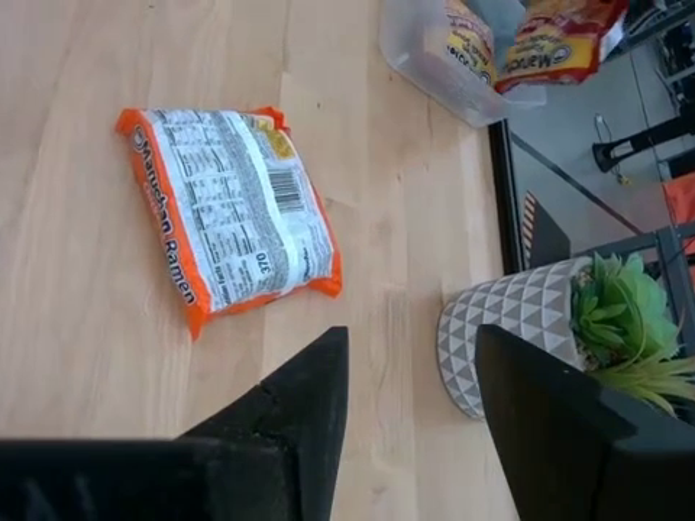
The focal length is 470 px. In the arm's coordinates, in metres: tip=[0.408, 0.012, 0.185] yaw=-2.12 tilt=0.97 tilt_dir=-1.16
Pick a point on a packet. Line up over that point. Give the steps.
Packet: at (220, 172)
Going straight down, the gripper lands at: (151, 401)
Offset right in the image ≈ 0.007 m
Offset up in the image ≈ 0.128 m
Image right, in the arm's axes = (cos(yaw), sin(yaw)) = (cos(-2.12), sin(-2.12)) = (-0.522, -0.853)
Image up, in the arm's axes = (-sin(yaw), cos(yaw)) = (0.853, -0.522)
Move = offset right · image right + offset up · image up = 0.007 · (-0.522, -0.853) + 0.128 · (0.853, -0.522) = (0.106, -0.073) m
Goal = tip + move = (0.408, 0.012) + (0.106, -0.073) = (0.514, -0.061) m
Length of the move = √(0.106² + (-0.073)²) = 0.129 m
Lined up to begin with (within 0.02 m)? 0.129 ≥ 0.02, so no
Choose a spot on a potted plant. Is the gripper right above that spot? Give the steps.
Potted plant: at (584, 304)
Going straight down, the gripper lands at: (151, 401)
Offset right in the image ≈ 0.253 m
Offset up in the image ≈ 0.075 m
Image right, in the arm's axes = (cos(yaw), sin(yaw)) = (cos(-2.12), sin(-2.12)) = (-0.522, -0.853)
Image up, in the arm's axes = (-sin(yaw), cos(yaw)) = (0.853, -0.522)
Move = offset right · image right + offset up · image up = 0.253 · (-0.522, -0.853) + 0.075 · (0.853, -0.522) = (-0.068, -0.255) m
Goal = tip + move = (0.408, 0.012) + (-0.068, -0.255) = (0.340, -0.243) m
Length of the move = √((-0.068)² + (-0.255)²) = 0.264 m
Lined up (within 0.02 m)? 0.264 ≥ 0.02, so no
